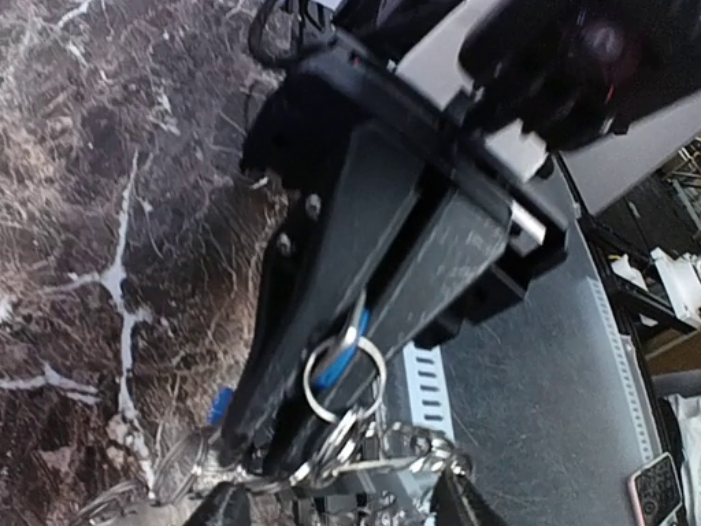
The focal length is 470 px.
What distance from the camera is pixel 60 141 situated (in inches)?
10.18

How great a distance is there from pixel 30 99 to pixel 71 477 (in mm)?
246

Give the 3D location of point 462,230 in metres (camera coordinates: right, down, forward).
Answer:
(0.027, -0.008, 0.112)

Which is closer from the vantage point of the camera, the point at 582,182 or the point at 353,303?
the point at 353,303

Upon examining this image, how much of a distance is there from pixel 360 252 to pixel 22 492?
19.0cm

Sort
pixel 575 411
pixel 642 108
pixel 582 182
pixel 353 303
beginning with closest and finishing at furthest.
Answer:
pixel 642 108 → pixel 353 303 → pixel 575 411 → pixel 582 182

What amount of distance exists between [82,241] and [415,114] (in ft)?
0.687

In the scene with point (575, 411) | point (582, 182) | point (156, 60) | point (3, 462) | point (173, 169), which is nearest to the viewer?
point (3, 462)

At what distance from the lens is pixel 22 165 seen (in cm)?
23.4

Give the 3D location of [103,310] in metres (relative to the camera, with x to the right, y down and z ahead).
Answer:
(-0.132, 0.026, 0.227)

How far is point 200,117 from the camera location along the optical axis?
0.342m

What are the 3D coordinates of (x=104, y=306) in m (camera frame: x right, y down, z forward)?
(-0.132, 0.024, 0.228)

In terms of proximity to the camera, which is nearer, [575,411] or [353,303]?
[353,303]

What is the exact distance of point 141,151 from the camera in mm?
294

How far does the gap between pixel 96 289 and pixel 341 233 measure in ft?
0.615

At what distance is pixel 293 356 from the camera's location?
95 millimetres

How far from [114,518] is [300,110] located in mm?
194

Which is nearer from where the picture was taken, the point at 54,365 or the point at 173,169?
the point at 54,365

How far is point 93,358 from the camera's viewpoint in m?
0.211

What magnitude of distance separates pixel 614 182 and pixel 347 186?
1.405m

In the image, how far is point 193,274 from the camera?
272mm

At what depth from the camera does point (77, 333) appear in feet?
0.695

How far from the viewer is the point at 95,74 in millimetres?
302
